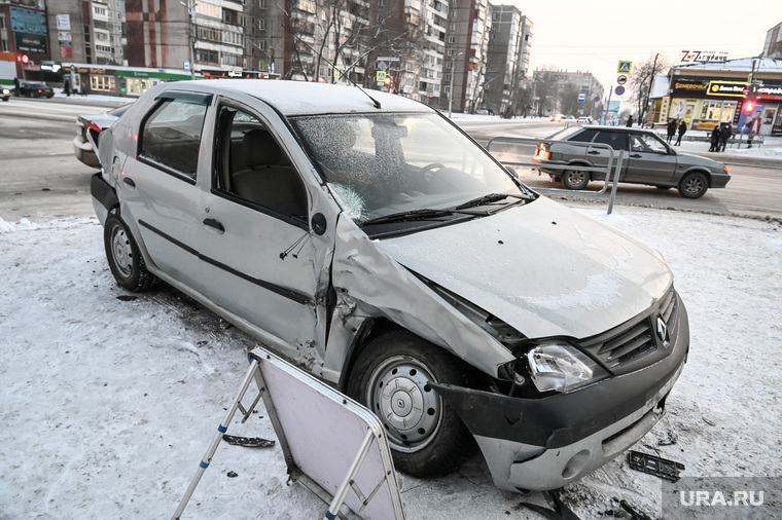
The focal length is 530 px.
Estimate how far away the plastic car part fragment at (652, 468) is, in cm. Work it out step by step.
Edges: (626, 456), (680, 473)
True size ≈ 30.2 cm
Apparent size = √((680 − 626)² + (473 − 456)²) = 57 px
Depth = focal length × true size ÷ apparent size = 530 × 30.2 ÷ 57 = 280.8 cm
